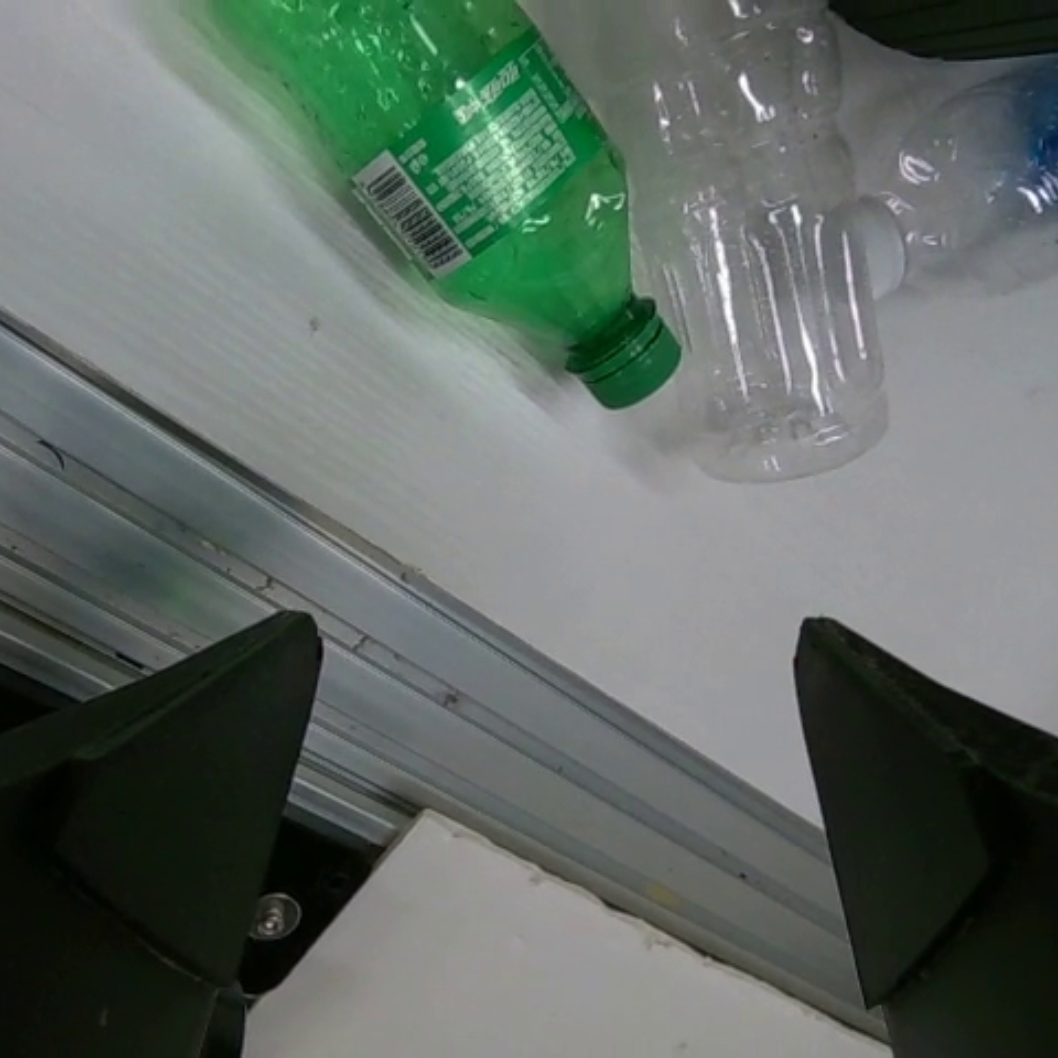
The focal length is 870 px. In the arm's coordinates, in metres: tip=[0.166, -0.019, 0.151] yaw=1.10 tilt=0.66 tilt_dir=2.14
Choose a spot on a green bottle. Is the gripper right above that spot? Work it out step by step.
Green bottle: at (439, 104)
Going straight down, the gripper lands at: (404, 454)
Gap right in the image ≈ 0.004 m
Gap up in the image ≈ 0.094 m
Image right, in the arm's axes = (cos(yaw), sin(yaw)) = (cos(1.10), sin(1.10)) = (0.454, 0.891)
Image up, in the arm's axes = (-sin(yaw), cos(yaw)) = (-0.891, 0.454)
Move = gap right * image right + gap up * image up = 0.004 * (0.454, 0.891) + 0.094 * (-0.891, 0.454) = (-0.082, 0.046) m
New position = tip + move = (0.166, -0.019) + (-0.082, 0.046) = (0.084, 0.027) m
Distance to move = sqrt((-0.082)^2 + 0.046^2) = 0.094 m
Lined up (within 0.02 m)? 0.094 >= 0.02, so no
